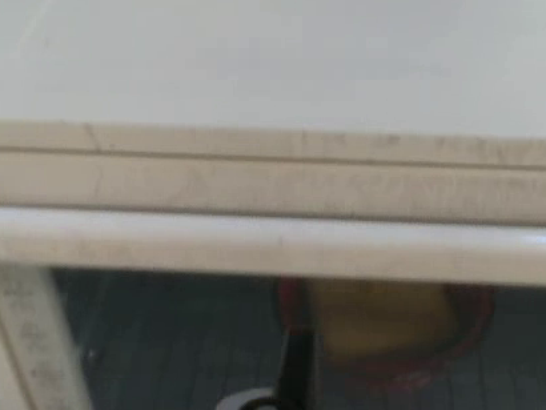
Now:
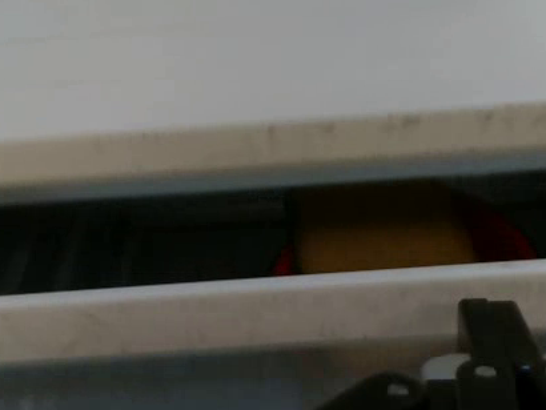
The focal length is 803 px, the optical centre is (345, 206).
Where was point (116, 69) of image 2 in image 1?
[206, 89]
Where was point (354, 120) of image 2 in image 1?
[357, 134]
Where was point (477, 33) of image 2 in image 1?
[443, 91]
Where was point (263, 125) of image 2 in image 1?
[299, 131]
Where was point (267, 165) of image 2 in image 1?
[298, 158]
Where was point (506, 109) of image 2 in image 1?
[453, 138]
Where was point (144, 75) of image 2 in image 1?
[224, 94]
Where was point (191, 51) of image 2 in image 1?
[255, 82]
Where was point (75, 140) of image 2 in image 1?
[179, 128]
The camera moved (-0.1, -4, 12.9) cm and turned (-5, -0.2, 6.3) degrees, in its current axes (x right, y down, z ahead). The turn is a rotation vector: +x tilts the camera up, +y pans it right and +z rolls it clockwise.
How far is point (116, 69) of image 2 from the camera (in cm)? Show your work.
Same point in image 1: (206, 89)
Lens distortion: small
Corrected for the turn = (206, 89) rotated by (5, 0.2, -6.3) degrees = (191, 33)
Parallax in x = 191 - 116 = 75 px
Pixels from centre = 191 - 345 = -154 px
Depth = (focal length · move right - pixels from centre · move ahead) / parallax = (803 · (-0.1) - (-154) · 12.9) / 75 = (-80.3 - (-1986.6)) / 75 = 1906.3 / 75 = 25.4 cm
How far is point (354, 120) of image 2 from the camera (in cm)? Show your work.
Same point in image 1: (357, 134)
Lens distortion: small
Corrected for the turn = (357, 134) rotated by (5, 0.2, -6.3) degrees = (348, 62)
Parallax in y = 62 - 120 = -58 px
Pixels from centre = 62 - 206 = -144 px
Depth = (focal length · move down - pixels from centre · move ahead) / parallax = (803 · (-4) - (-144) · 12.9) / (-58) = (-3212 - (-1857.6)) / (-58) = -1354.4 / (-58) = 23.4 cm
